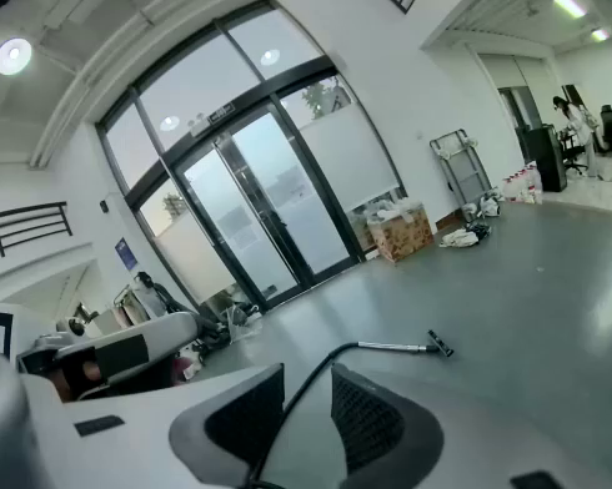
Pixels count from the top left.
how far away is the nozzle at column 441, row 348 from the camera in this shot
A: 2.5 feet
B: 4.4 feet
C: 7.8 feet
A
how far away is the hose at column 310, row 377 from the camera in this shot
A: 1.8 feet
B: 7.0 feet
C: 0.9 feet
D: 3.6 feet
D
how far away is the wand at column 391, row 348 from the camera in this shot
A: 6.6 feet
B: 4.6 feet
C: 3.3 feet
C
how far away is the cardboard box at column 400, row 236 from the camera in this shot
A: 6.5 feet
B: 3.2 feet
A
